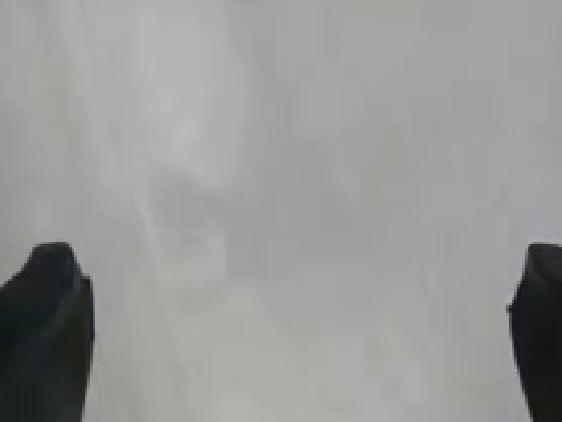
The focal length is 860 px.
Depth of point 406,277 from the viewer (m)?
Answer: 0.363
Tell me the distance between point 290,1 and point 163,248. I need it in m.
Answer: 0.132
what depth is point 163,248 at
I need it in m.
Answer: 0.385
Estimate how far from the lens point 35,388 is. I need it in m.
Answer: 0.082
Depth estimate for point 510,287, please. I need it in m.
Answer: 0.354
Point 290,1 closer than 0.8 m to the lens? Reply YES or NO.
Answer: YES
